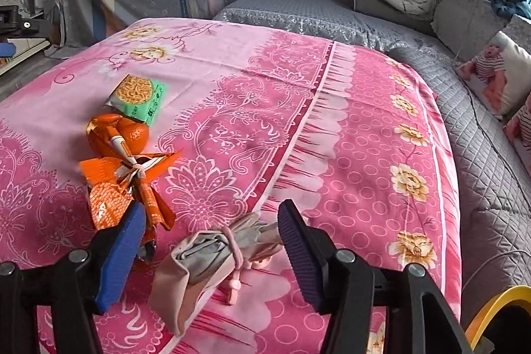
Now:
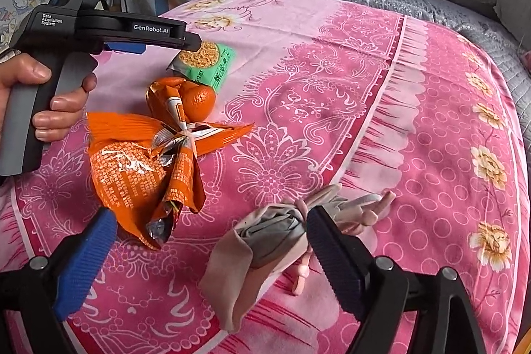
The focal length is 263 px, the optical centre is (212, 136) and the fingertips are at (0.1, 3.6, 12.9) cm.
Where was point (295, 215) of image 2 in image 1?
[222, 239]
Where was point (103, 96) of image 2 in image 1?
[45, 129]
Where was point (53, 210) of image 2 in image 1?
[10, 242]
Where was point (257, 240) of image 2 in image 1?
[192, 262]
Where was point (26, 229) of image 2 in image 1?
out of view
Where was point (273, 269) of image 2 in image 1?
[206, 285]
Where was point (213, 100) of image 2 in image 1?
[147, 135]
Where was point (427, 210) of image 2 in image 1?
[345, 226]
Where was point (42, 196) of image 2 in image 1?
out of view
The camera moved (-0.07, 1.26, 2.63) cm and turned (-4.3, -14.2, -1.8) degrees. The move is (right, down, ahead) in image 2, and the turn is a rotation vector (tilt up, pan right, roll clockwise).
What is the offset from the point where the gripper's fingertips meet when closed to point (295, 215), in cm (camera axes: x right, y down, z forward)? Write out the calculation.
Match in image 1: (222, 239)
Lens distortion: too large to triangulate
Estimated depth ≈ 12.7 cm
Right of the camera ≈ 4.3 cm
Down from the camera ≈ 4.1 cm
Offset = (right, down, depth) - fingertips = (4.3, 4.1, 12.7) - (0.1, 3.6, 12.9) = (4.2, 0.5, -0.2) cm
Between the fingers? maybe
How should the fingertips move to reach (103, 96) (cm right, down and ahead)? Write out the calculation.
Match in image 1: (45, 129)
Lens distortion: too large to triangulate
Estimated depth ≈ 32.0 cm
Right of the camera ≈ -14.2 cm
Down from the camera ≈ -5.3 cm
Offset = (right, down, depth) - fingertips = (-14.2, -5.3, 32.0) - (0.1, 3.6, 12.9) = (-14.3, -8.9, 19.1) cm
Between the fingers? no
